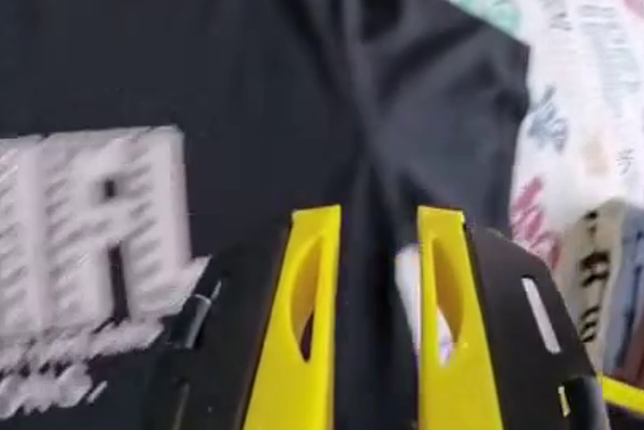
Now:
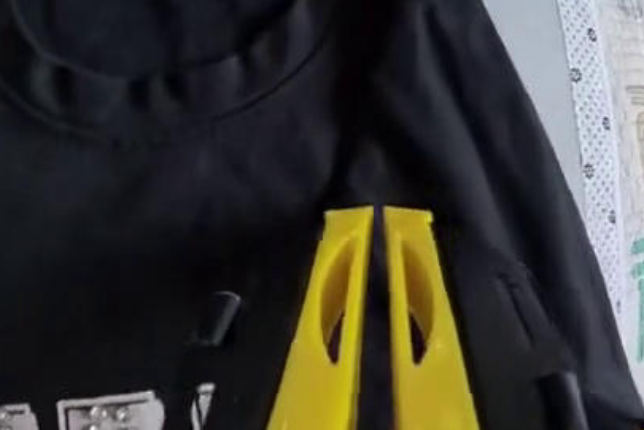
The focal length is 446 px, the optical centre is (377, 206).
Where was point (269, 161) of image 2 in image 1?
[16, 4]
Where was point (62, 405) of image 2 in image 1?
out of view
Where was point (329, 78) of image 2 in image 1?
out of view
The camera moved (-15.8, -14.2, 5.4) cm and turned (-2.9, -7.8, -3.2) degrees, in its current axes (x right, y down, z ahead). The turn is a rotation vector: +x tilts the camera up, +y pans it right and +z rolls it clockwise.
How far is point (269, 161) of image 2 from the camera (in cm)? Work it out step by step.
Match in image 1: (16, 4)
Lens distortion: too large to triangulate
Depth by eye ≈ 19.5 cm
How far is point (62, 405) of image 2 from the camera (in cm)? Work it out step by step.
Match in image 1: out of view, so can't triangulate
Depth by eye ≈ 15.2 cm
